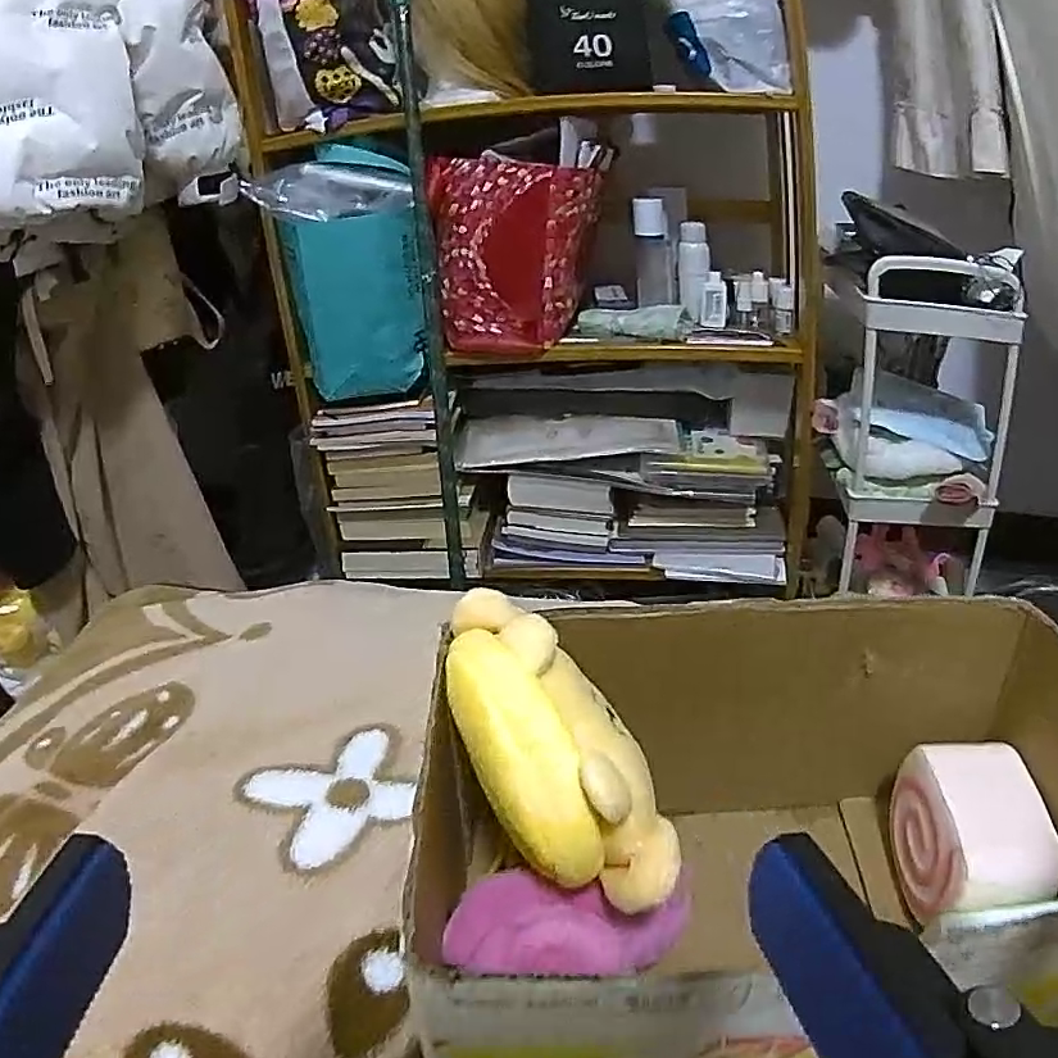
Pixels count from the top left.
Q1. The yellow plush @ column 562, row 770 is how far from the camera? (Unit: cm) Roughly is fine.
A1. 21 centimetres.

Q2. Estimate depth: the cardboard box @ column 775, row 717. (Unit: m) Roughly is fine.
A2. 0.29 metres.

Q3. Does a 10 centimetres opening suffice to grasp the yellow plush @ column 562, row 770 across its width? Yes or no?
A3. Yes.

